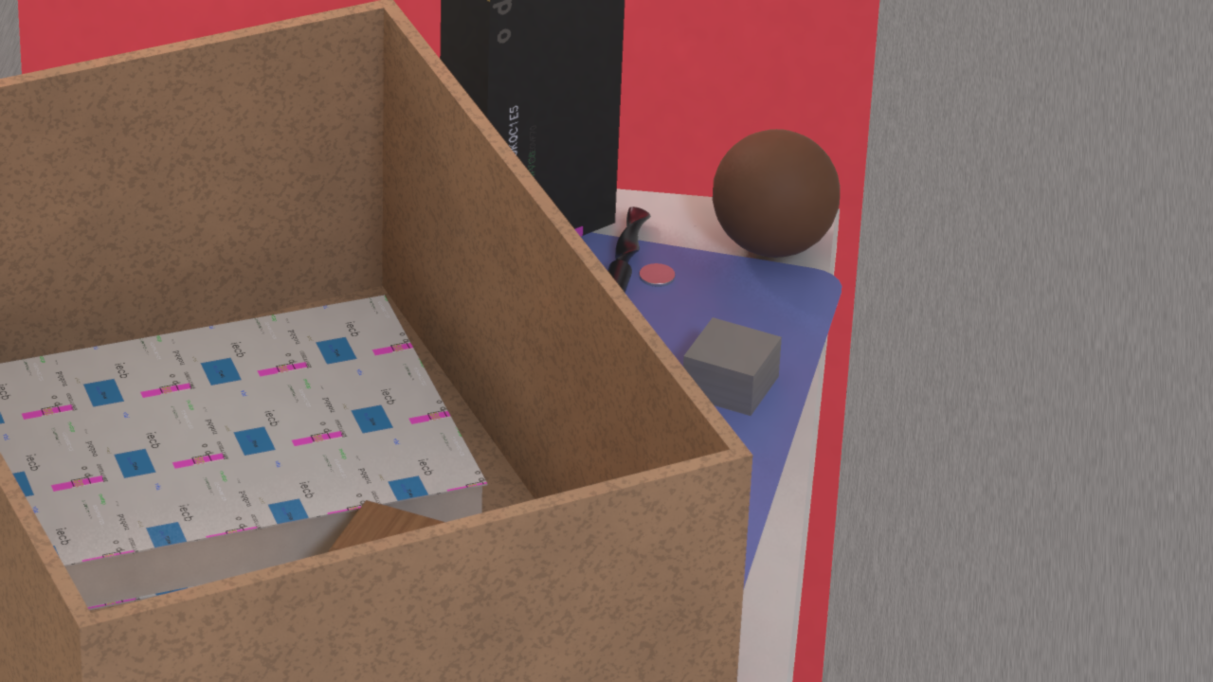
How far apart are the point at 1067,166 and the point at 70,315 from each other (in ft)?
5.122

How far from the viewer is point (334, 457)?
2014 millimetres

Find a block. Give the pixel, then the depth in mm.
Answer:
[733, 365], 2098 mm

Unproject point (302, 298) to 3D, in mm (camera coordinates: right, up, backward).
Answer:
(-155, 21, -2163)

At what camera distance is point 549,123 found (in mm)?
2169

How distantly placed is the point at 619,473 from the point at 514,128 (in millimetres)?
286

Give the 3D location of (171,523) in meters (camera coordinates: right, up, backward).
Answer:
(-0.202, -0.085, -1.969)

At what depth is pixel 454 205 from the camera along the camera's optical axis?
205.2 cm

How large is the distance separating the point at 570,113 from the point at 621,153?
1.560ft

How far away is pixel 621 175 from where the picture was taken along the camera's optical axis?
2.659 m

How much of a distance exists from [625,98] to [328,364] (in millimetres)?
593

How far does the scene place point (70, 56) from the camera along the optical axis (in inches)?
104.27

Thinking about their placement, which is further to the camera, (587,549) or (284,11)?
(284,11)

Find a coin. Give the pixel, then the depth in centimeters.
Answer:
[657, 275], 219.9 centimeters

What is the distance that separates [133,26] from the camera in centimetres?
263.1

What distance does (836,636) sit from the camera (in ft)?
9.894

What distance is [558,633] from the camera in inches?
71.22

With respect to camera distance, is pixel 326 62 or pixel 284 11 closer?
pixel 326 62

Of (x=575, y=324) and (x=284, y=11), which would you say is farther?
(x=284, y=11)
